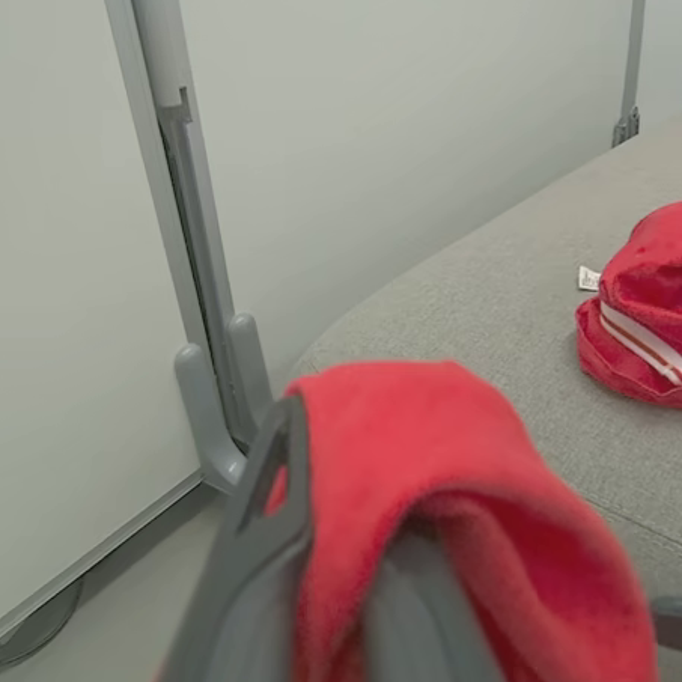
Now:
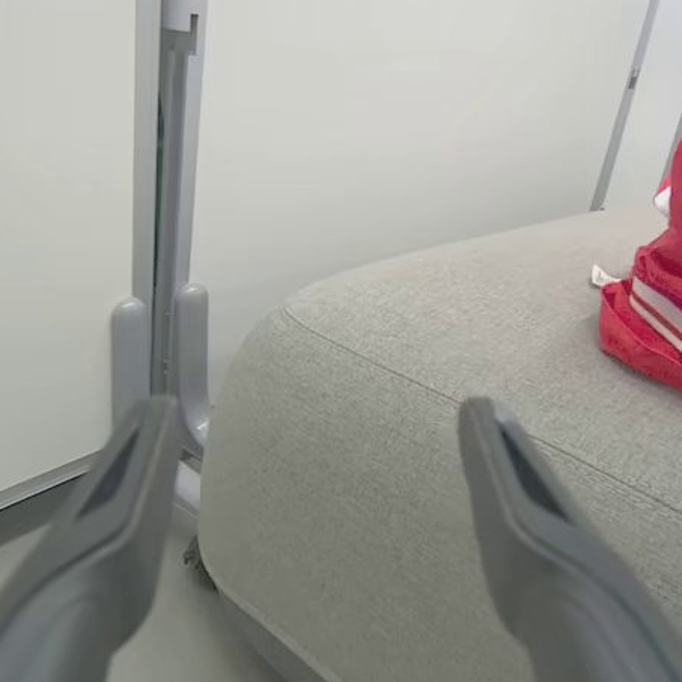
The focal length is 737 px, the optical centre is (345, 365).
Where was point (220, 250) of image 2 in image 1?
[256, 278]
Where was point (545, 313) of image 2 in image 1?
[534, 335]
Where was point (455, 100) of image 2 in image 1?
[451, 64]
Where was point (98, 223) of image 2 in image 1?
[143, 293]
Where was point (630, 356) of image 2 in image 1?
[602, 377]
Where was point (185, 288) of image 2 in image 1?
[233, 320]
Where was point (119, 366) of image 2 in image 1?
[191, 402]
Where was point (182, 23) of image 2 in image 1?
[173, 98]
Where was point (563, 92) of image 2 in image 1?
[566, 13]
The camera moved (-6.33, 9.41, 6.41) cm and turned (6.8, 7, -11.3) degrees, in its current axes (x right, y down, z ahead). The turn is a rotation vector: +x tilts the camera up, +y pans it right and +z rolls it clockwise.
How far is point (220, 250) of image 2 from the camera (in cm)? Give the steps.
Same point in image 1: (256, 278)
Lens distortion: small
Without the rotation = (256, 278) rotated by (-6.8, -7, 11.3) degrees = (175, 340)
Parallax in y = 340 - 250 = 90 px
Pixels from centre = 340 - 365 = -25 px
Depth = (focal length · move down - pixels from centre · move ahead) / parallax = (737 · 9.41 - (-25) · 6.41) / 90 = (6935.17 - (-160.25)) / 90 = 7095.42 / 90 = 78.8 cm
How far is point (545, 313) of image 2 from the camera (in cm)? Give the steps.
Same point in image 1: (534, 335)
Lens distortion: small
Without the rotation = (534, 335) rotated by (-6.8, -7, 11.3) degrees = (435, 450)
Parallax in y = 450 - 313 = 137 px
Pixels from centre = 450 - 365 = 85 px
Depth = (focal length · move down - pixels from centre · move ahead) / parallax = (737 · 9.41 - 85 · 6.41) / 137 = (6935.17 - 544.85) / 137 = 6390.32 / 137 = 46.6 cm
